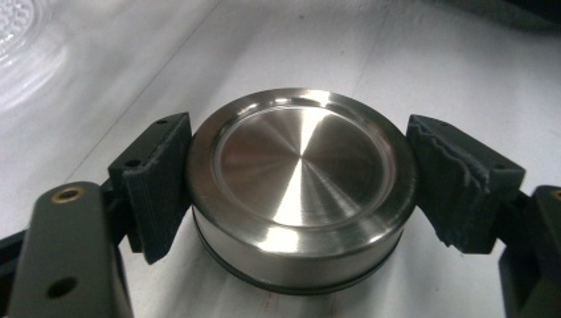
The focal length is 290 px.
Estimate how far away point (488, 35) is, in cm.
17.2
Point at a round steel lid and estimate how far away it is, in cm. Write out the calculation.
Location: (302, 172)
Edges: (191, 189), (414, 189)
Apparent span = 414 − 191 = 223 px
Real span ≈ 6.7 cm
Depth = focal length × real span ÷ apparent span = 290 × 6.7 ÷ 223 = 8.7 cm
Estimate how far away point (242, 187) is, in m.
0.087
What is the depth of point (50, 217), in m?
0.061
